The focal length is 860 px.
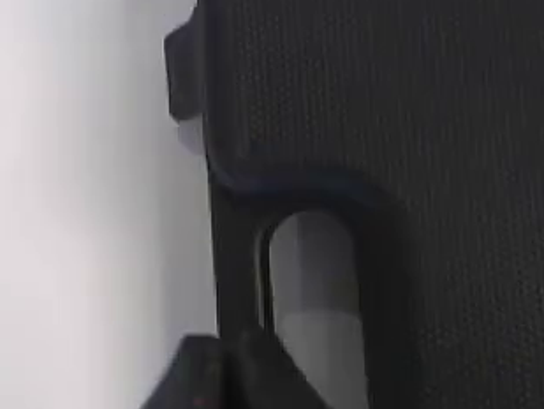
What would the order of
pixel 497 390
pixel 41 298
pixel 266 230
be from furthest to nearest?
pixel 41 298 → pixel 266 230 → pixel 497 390

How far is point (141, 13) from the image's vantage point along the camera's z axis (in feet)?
0.899

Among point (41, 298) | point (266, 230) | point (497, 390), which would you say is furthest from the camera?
point (41, 298)

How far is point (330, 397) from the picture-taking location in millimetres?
261

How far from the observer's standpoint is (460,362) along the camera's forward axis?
202mm

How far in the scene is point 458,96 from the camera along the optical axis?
209mm

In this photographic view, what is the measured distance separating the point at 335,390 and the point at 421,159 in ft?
0.285

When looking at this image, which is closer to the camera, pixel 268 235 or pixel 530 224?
pixel 530 224

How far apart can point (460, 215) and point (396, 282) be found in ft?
0.071

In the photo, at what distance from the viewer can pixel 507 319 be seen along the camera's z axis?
8.01 inches

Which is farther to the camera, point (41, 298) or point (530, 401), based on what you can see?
point (41, 298)

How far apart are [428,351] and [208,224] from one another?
3.54 inches

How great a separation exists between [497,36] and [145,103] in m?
0.112

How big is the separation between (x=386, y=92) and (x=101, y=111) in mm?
103

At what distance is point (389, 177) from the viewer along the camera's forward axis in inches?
8.17

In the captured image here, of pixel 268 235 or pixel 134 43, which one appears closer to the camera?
pixel 268 235

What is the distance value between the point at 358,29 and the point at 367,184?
0.038m

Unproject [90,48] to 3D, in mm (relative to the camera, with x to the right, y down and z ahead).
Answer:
(-58, -50, 274)

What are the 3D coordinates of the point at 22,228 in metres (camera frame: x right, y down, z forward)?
(-0.079, 0.008, 0.270)

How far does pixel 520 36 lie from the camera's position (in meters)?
0.212

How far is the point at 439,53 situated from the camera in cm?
21.1

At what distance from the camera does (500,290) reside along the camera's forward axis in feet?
0.670

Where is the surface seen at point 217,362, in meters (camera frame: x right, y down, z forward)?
(-0.007, 0.019, 0.106)
